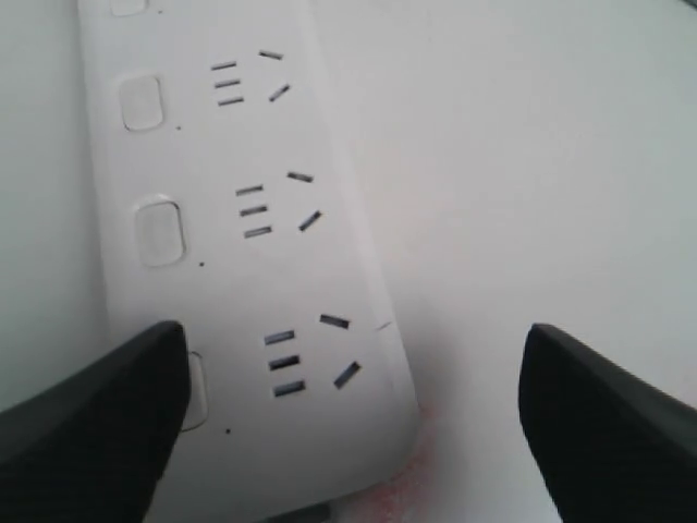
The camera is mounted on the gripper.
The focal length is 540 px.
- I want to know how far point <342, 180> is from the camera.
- About 14.8cm from the camera.
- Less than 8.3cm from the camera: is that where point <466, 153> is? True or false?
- false
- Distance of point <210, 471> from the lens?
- Somewhere near 12.2cm.
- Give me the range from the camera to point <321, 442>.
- That's 12.5cm.
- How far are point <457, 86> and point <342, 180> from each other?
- The distance is about 6.8cm.
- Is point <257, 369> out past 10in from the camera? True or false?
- false
